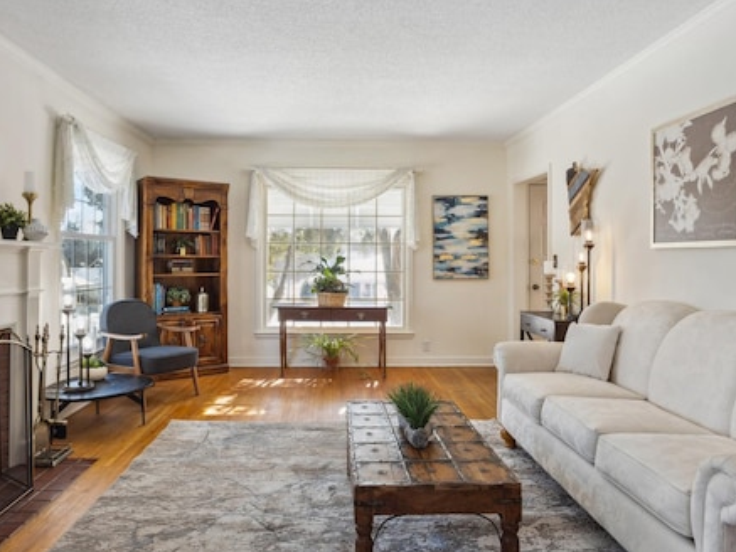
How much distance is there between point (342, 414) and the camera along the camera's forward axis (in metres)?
4.33

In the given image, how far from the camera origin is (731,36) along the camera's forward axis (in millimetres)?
2858

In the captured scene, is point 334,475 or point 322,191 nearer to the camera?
point 334,475

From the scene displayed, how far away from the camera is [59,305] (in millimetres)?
4053

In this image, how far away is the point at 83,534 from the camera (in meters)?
2.42

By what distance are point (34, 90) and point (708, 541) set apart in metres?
4.21

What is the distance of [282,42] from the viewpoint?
3.27m

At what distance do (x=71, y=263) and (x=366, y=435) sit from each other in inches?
119

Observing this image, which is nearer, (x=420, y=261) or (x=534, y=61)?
(x=534, y=61)

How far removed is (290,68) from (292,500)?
8.73 feet

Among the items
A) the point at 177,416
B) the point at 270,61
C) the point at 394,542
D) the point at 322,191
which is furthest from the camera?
the point at 322,191

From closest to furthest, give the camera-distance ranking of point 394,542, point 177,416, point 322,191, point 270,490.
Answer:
1. point 394,542
2. point 270,490
3. point 177,416
4. point 322,191

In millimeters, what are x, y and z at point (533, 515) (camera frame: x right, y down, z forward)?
(761, 1111, 2679)

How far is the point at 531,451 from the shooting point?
3168mm

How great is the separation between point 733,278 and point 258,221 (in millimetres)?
4323

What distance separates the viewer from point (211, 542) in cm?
237

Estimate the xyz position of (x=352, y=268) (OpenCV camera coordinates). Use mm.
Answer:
(-176, -89, 6256)

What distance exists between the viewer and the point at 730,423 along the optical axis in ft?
8.06

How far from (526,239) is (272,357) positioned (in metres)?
3.02

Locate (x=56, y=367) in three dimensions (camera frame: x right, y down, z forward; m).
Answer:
(-2.23, 0.65, 3.96)

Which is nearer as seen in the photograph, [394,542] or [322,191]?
[394,542]

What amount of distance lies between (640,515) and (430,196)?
14.6ft

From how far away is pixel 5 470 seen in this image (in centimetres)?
304
